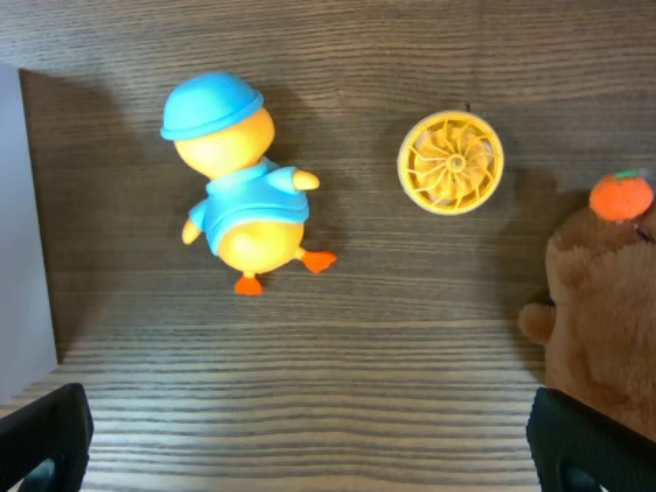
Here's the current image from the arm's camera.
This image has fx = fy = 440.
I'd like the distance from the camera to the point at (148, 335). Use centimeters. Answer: Estimated at 27.6 cm.
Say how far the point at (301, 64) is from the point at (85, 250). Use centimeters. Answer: About 17.3 cm apart.
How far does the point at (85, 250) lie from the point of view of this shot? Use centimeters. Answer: 27.1 cm from the camera.
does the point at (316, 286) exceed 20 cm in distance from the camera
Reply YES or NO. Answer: YES
